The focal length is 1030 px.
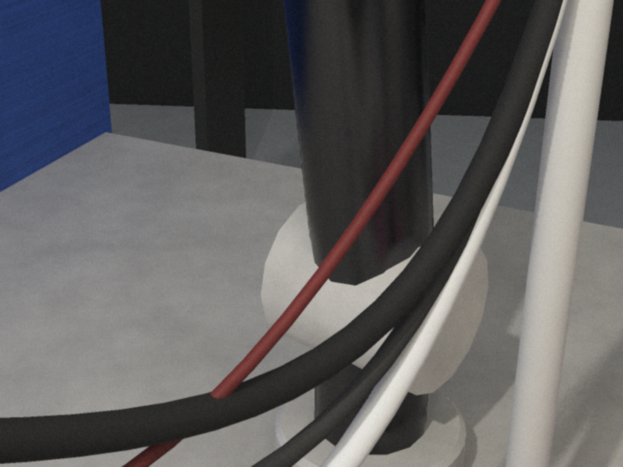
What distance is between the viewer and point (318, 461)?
0.631 meters

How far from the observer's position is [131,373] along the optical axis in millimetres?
775

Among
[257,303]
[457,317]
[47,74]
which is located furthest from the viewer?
[47,74]

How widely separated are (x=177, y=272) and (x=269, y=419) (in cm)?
23.0

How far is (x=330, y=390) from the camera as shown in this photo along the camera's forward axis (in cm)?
63.0

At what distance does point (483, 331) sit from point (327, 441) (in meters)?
0.229

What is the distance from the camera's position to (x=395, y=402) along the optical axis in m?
0.402

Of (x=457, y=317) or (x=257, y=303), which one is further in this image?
(x=257, y=303)

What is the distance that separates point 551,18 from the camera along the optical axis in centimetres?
39.1

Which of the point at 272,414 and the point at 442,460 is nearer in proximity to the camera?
the point at 442,460

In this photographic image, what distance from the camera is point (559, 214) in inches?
17.53

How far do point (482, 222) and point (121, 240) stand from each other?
0.619m

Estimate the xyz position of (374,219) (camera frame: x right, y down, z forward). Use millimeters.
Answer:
(34, -8, 553)

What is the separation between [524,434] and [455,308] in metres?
0.116

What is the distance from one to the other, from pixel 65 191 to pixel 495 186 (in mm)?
742

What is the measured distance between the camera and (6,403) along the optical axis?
0.740 metres

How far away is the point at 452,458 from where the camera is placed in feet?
2.094

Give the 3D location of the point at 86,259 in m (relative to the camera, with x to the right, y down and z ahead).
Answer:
(-0.205, 0.024, 0.936)

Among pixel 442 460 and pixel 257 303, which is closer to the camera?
pixel 442 460

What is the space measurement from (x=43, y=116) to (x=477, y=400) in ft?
1.965

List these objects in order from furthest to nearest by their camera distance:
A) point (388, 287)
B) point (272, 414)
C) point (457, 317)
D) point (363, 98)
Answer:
1. point (272, 414)
2. point (457, 317)
3. point (363, 98)
4. point (388, 287)

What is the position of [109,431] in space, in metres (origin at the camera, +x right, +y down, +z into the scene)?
(-0.059, 0.058, 0.298)

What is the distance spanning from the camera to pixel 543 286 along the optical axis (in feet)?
1.517
